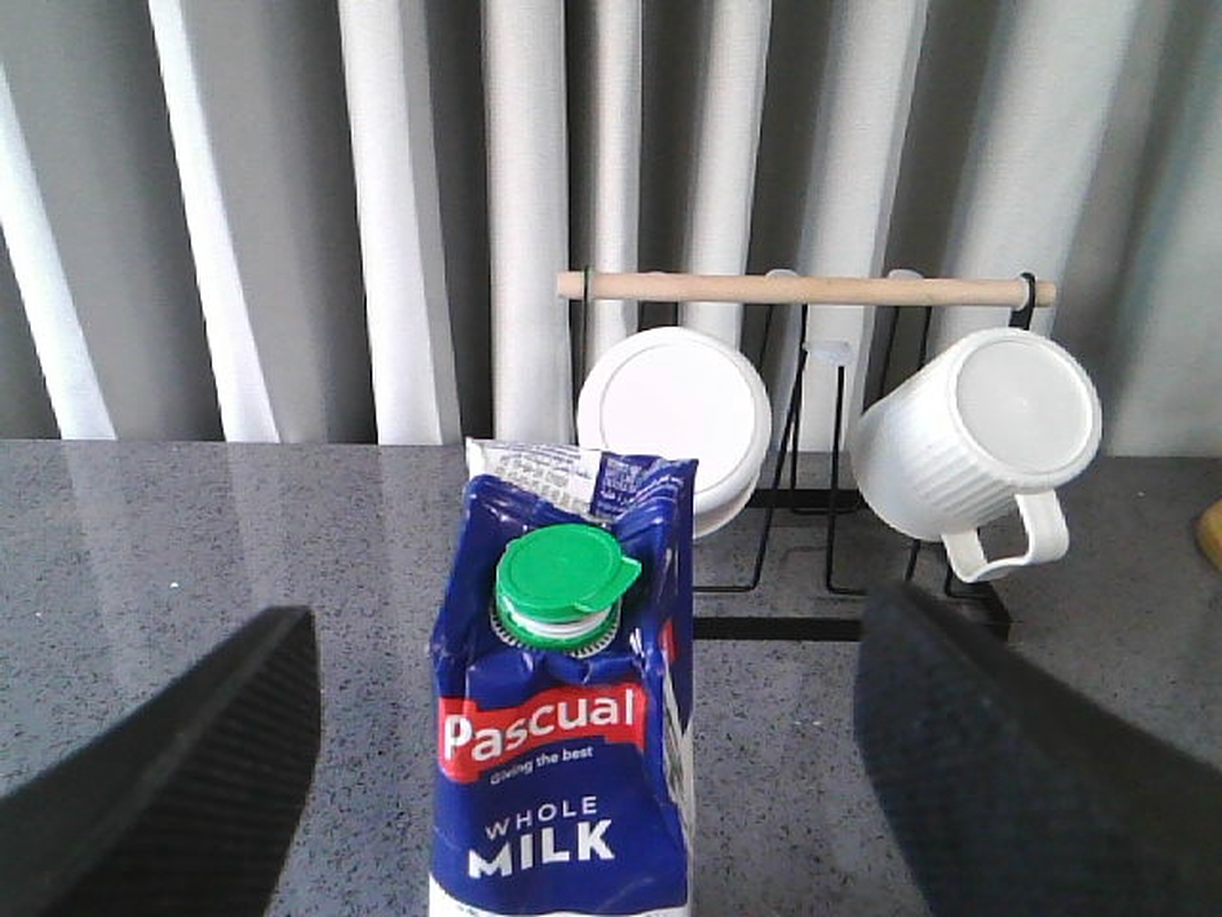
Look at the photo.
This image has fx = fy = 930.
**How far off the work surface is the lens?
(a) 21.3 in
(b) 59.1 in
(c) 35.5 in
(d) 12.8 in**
d

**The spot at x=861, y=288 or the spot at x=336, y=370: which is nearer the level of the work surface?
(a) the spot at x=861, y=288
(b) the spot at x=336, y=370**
b

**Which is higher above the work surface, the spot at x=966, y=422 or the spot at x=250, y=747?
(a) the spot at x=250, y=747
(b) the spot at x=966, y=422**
a

